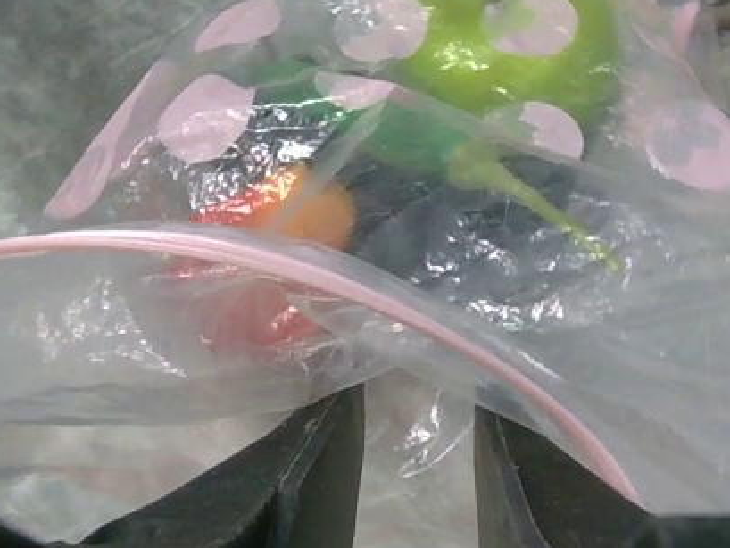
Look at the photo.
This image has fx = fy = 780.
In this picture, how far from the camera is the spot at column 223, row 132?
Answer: 18.8 cm.
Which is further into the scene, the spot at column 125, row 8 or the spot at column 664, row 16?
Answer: The spot at column 125, row 8.
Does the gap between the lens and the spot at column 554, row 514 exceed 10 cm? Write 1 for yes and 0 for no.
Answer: 0
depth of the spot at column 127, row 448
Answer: 32.8 cm.
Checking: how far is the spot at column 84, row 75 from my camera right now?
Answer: 38.2 cm.
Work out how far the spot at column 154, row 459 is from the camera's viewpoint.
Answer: 32.4 cm.
